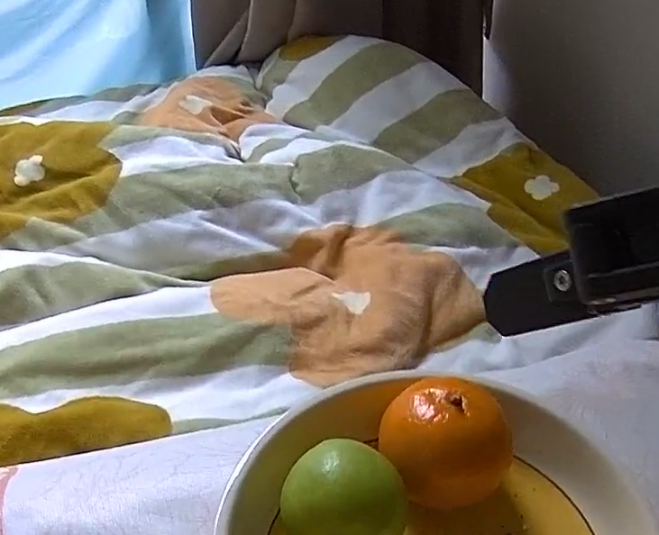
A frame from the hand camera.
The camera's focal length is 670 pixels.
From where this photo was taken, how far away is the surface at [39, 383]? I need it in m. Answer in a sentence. The surface at [39, 383] sits 0.590m from the camera.
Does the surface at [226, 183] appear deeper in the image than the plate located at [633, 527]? yep
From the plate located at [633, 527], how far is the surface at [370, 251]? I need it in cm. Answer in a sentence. Measured point to point, the plate located at [633, 527] and the surface at [370, 251] are 53.3cm apart.
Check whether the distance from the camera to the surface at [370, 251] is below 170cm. yep
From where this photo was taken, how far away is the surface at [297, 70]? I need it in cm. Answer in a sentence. Seen from the camera, the surface at [297, 70] lies at a depth of 115.4cm.
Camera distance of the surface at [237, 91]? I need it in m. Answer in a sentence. The z-distance from the camera to the surface at [237, 91] is 1.158m.
